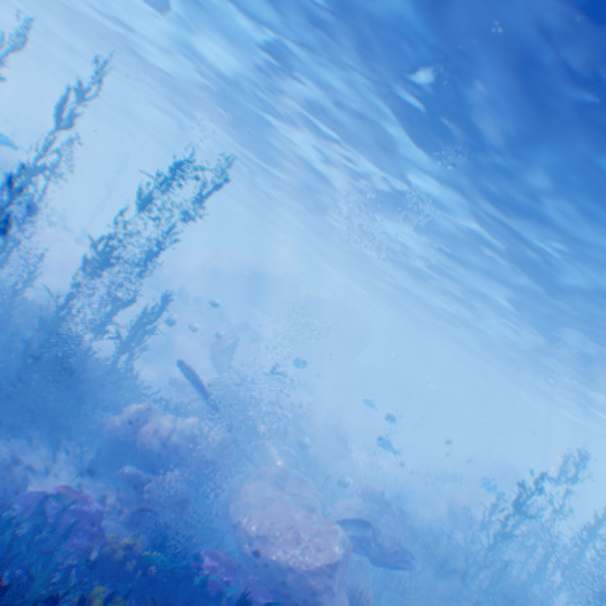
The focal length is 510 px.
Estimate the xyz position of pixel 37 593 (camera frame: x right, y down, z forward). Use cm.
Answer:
(-301, 337, 601)

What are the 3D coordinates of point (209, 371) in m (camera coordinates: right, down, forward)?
(-5.65, 4.40, 32.71)

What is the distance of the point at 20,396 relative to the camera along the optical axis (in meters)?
13.1

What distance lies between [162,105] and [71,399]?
2431 cm

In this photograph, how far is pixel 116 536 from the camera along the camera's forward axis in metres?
9.46

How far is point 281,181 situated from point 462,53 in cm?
2236

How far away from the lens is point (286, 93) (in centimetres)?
2030

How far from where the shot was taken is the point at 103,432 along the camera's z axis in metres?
15.1

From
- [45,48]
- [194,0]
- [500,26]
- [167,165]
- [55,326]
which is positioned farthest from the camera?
[167,165]

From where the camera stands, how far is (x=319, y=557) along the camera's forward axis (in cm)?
1080

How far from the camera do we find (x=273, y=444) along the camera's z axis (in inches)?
819

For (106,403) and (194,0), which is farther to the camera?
(194,0)

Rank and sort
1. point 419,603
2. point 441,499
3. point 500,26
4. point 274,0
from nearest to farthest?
1. point 500,26
2. point 274,0
3. point 419,603
4. point 441,499

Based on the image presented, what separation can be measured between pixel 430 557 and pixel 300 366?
8999 mm

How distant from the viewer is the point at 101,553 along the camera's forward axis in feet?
30.0

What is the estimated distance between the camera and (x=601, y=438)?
45.3 m

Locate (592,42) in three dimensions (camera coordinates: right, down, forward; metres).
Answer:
(5.21, -4.63, 9.08)

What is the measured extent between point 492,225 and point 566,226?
3.60 metres

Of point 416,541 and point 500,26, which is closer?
point 500,26

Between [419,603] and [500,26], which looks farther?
[419,603]

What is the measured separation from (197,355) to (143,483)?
20974 mm

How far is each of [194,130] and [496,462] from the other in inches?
1446

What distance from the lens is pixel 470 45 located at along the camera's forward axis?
11.3 meters
